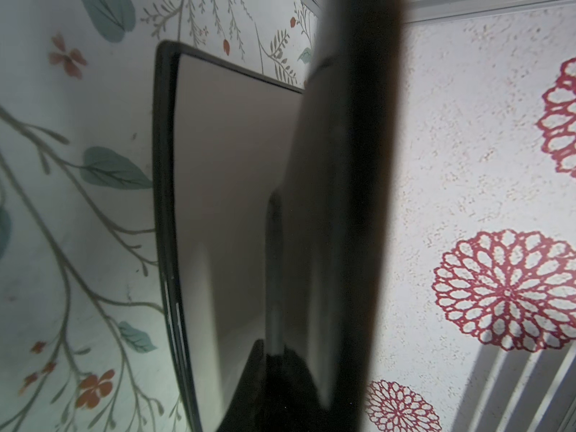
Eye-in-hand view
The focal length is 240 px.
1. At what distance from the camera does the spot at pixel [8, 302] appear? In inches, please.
Approximately 3.1 in.
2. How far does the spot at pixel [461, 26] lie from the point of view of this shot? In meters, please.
Roughly 0.336 m.
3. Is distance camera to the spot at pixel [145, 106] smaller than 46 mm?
no
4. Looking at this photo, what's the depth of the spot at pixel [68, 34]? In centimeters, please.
It's roughly 8.1 cm from the lens.
